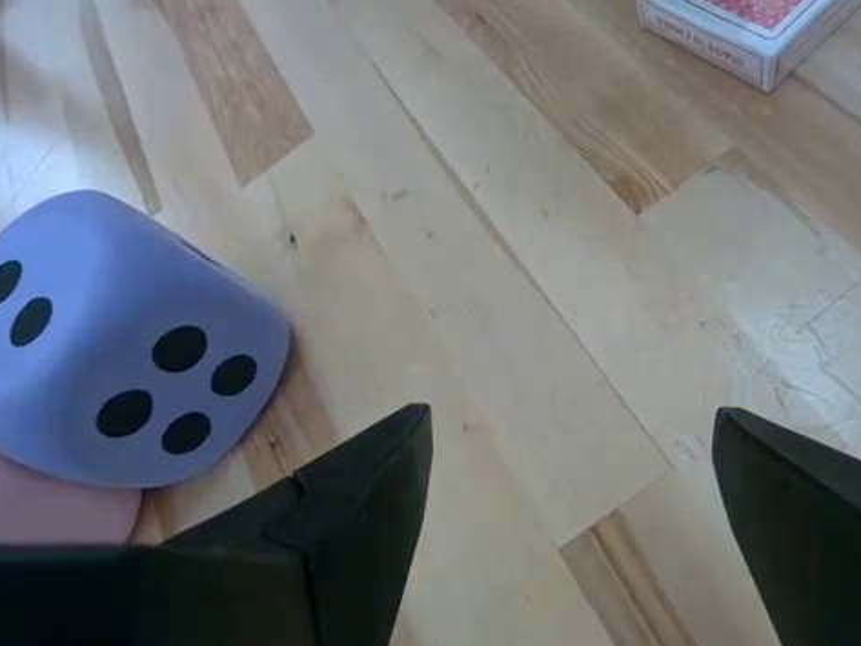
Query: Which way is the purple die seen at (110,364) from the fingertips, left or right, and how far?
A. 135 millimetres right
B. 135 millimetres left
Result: B
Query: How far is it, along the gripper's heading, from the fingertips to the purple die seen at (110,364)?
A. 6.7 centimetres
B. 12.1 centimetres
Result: A
